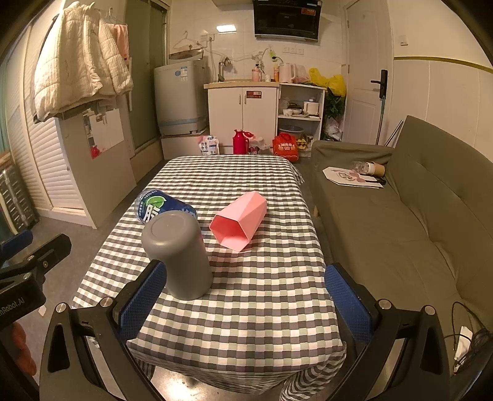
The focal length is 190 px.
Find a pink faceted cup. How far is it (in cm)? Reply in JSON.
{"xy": [239, 219], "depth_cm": 26.1}
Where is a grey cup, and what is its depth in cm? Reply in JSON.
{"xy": [179, 256], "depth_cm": 17.5}
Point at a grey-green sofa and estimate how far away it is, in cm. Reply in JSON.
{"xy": [401, 231], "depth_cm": 58.2}
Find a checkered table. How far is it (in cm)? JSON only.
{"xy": [246, 308], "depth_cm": 21.1}
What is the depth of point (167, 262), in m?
0.173
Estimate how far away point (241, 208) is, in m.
0.285
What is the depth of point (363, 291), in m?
0.072
